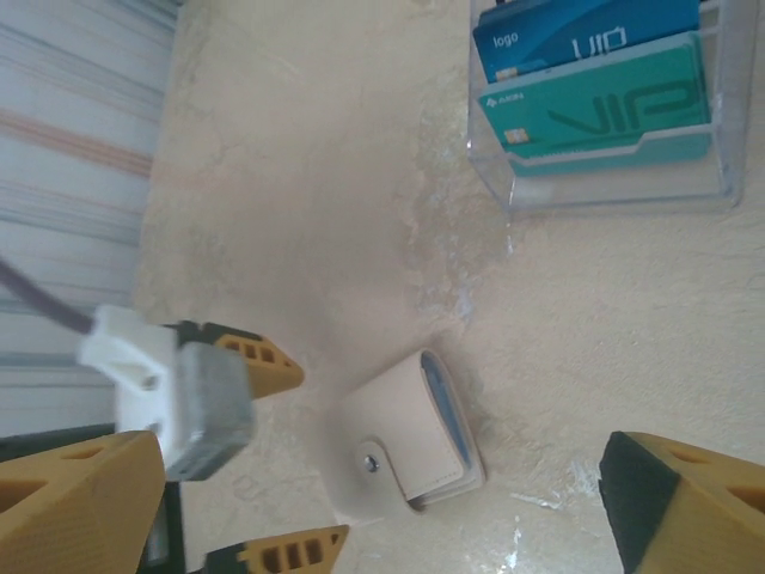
Query: Someone sharing the camera's viewpoint is told to glance toward the rack near (622, 189). With 12 o'clock straight ahead, should they glance nearer 3 o'clock or 9 o'clock?
Result: 3 o'clock
Query: Suppose a hand presses on the camera-view right side of the credit cards near (598, 84) and shoves it sideways; will the credit cards near (598, 84) go toward the gripper or away from the gripper?
Result: toward the gripper
